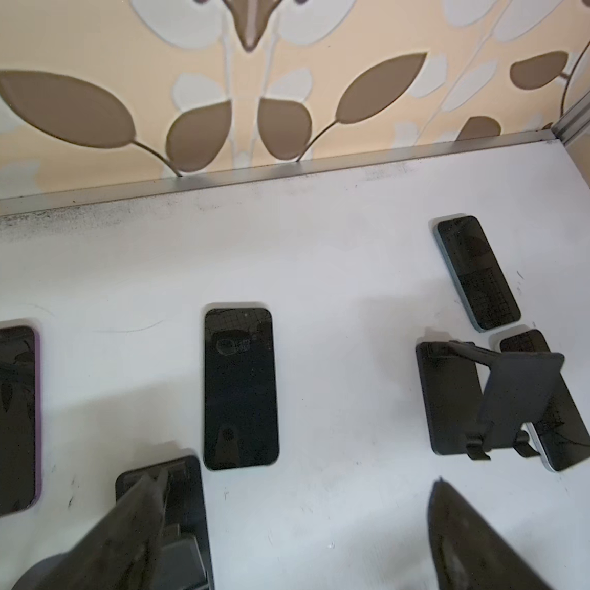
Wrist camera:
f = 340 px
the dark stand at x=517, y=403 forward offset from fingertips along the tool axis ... 16.8 centimeters
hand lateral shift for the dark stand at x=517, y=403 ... Right by 19.4 centimeters
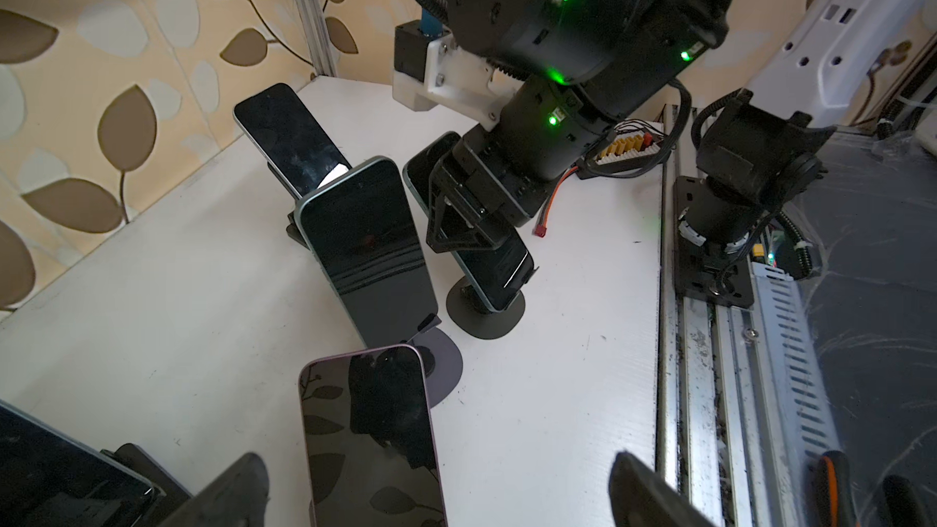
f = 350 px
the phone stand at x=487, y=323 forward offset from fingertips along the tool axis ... 23.8 centimeters
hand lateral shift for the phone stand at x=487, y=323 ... Right by 5.0 centimeters
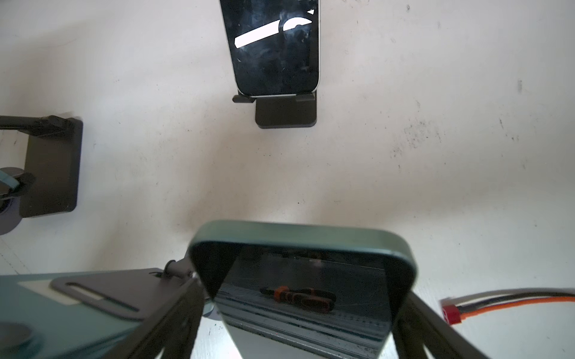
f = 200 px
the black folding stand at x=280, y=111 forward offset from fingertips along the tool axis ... 18.1 centimeters
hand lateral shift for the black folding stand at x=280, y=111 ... Left by 1.6 centimeters
